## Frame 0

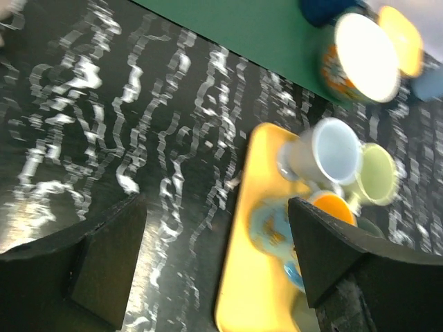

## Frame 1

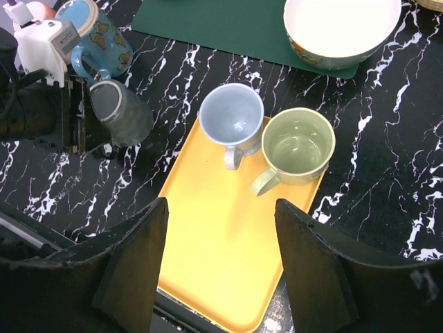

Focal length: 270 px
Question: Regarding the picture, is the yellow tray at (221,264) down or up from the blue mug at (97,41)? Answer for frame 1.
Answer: down

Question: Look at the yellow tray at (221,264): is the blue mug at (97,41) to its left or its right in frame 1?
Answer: left

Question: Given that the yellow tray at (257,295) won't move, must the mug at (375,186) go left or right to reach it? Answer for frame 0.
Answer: left

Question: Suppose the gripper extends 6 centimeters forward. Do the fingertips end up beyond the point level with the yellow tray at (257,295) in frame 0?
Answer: yes

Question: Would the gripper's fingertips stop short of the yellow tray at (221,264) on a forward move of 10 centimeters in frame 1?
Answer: no

